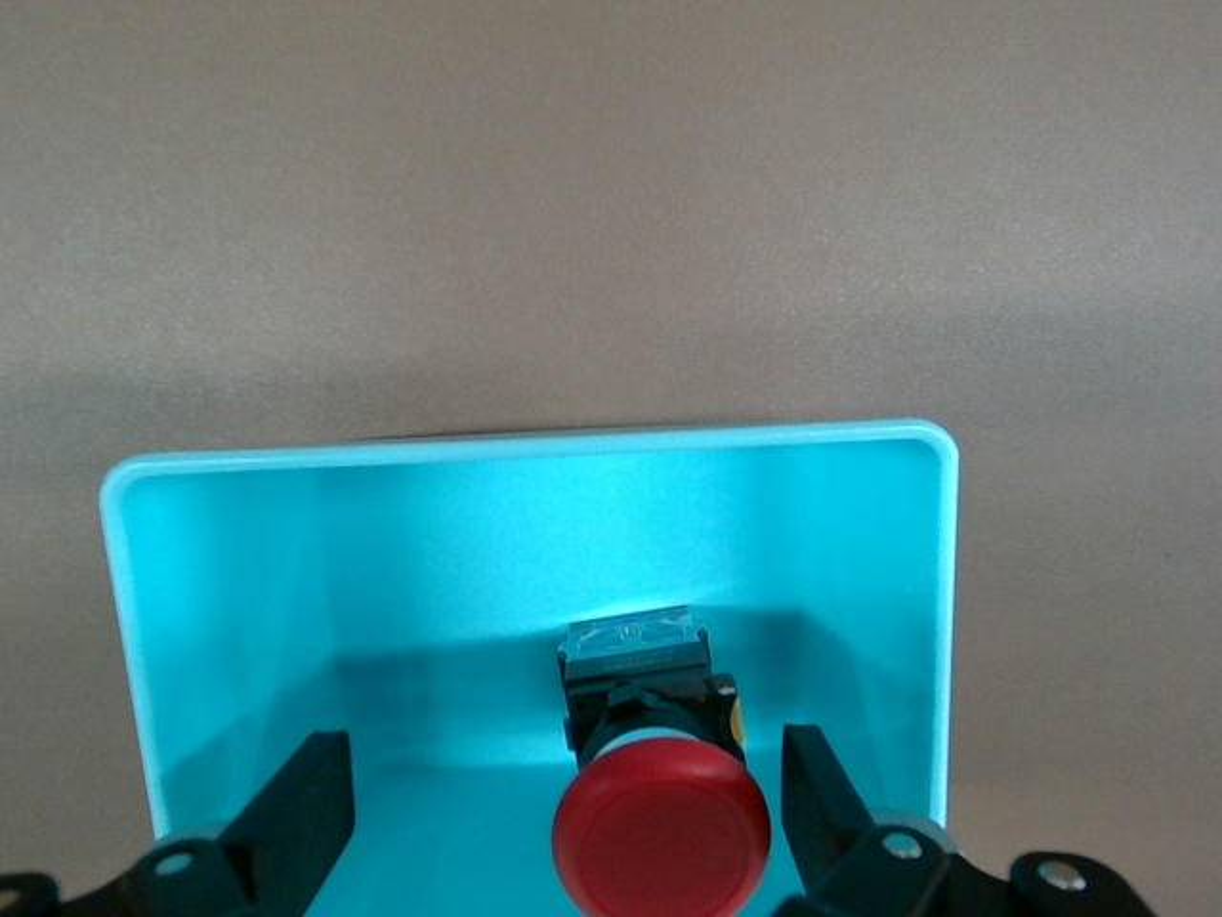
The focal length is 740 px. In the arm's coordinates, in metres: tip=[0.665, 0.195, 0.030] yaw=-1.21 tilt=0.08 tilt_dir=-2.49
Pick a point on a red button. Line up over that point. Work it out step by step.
Red button: pixel (659, 831)
Where the gripper would land: (570, 746)
Error right in the image ≈ 0.017 m
Error up in the image ≈ 0.008 m (measured in the arm's xy plane; from this camera angle, the point appears below the landing spot)
Image right, in the arm's axes = (cos(yaw), sin(yaw)) = (cos(-1.21), sin(-1.21)) = (0.353, -0.936)
Image up, in the arm's axes = (-sin(yaw), cos(yaw)) = (0.936, 0.353)
Move = error right · image right + error up · image up = 0.017 · (0.353, -0.936) + 0.008 · (0.936, 0.353) = (0.013, -0.013) m
Goal = tip + move = (0.665, 0.195) + (0.013, -0.013) = (0.678, 0.182) m
Length of the move = √(0.013² + (-0.013)²) = 0.018 m
Already lined up (within 0.02 m)? 0.018 < 0.02, so yes
